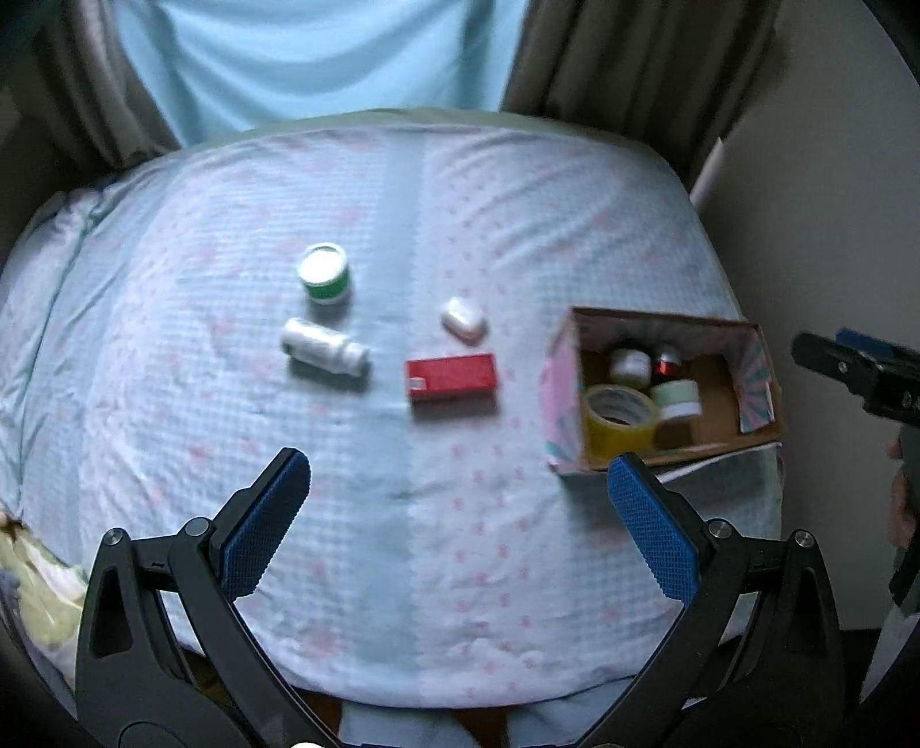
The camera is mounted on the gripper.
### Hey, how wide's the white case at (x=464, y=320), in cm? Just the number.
7.1

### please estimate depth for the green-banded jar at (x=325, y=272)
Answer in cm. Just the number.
43.5

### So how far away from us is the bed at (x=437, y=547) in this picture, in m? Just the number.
0.356

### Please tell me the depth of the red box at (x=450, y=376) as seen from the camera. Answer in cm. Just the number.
40.9

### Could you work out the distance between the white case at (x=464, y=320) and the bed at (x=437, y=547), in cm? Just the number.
28.5

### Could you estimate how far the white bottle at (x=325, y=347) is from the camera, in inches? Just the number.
16.0

